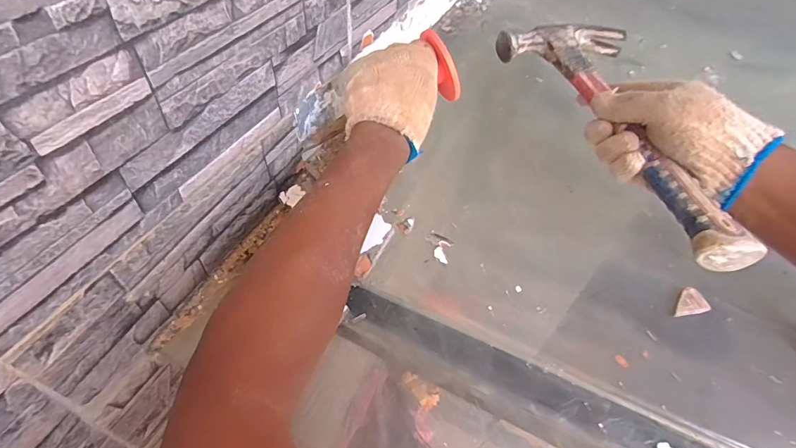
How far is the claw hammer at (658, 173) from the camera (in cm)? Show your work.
Edges: (538, 26), (764, 258)
Physical size across the line of sight ~ 30.0 cm
Size in the image = sqrt((764 - 538)**2 + (258 - 26)**2) = 324 px
Focal length ~ 420 px
Distance = focal length * physical size / size in the image = 420 * 30.0 / 324 = 38.9 cm
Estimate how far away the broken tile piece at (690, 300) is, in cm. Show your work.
Edges: (674, 310), (711, 310)
Physical size across the line of sight ~ 3.2 cm
Size in the image = 711 - 674 = 37 px
Distance = focal length * physical size / size in the image = 420 * 3.2 / 37 = 36.3 cm
